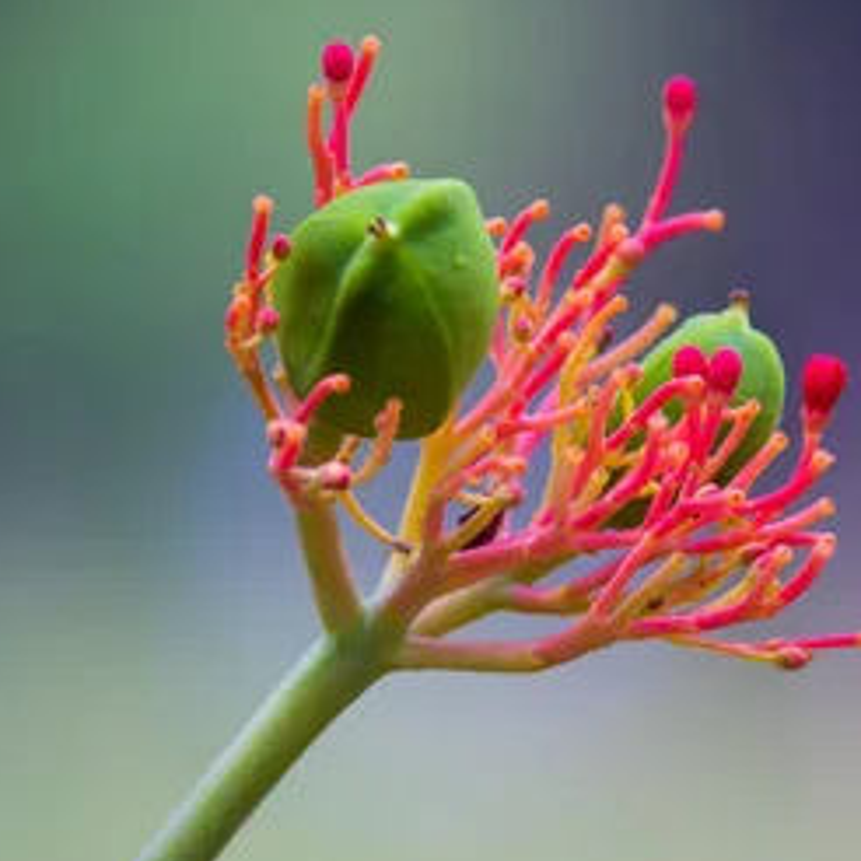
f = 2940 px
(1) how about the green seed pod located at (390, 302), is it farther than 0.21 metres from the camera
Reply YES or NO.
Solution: NO.
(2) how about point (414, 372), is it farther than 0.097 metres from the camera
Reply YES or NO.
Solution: YES.
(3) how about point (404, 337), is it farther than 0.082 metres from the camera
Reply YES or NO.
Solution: YES.
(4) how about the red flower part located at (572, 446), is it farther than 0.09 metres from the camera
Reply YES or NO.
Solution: YES.
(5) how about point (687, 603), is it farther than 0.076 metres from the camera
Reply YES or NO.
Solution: YES.
